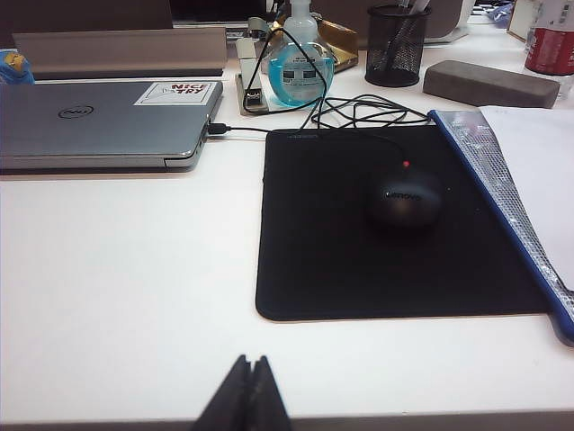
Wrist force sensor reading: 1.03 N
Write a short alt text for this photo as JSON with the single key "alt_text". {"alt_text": "A white desk with a closed grey laptop, a black mouse on a black mouse pad, and various items along the back"}
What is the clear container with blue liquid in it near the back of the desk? A pump bottle, likely hand sanitiser
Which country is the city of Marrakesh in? Morocco
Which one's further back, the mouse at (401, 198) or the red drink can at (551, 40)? red drink can
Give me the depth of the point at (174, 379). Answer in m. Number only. 0.230
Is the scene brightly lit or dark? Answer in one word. Bright
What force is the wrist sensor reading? The wrist force sensor reads 1.03 N.
